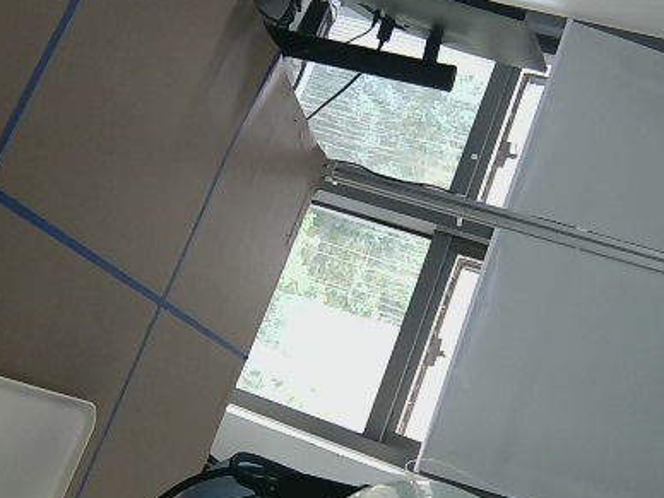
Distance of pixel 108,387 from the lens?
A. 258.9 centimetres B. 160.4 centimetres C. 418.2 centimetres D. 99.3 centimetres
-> D
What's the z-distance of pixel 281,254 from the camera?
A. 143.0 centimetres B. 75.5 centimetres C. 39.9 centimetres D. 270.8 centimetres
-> A
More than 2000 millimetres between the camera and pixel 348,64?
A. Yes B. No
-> B
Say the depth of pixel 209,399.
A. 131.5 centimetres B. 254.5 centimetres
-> A
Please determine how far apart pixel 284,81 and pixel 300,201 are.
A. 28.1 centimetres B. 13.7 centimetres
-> A
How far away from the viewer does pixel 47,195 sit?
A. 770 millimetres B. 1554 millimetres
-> A
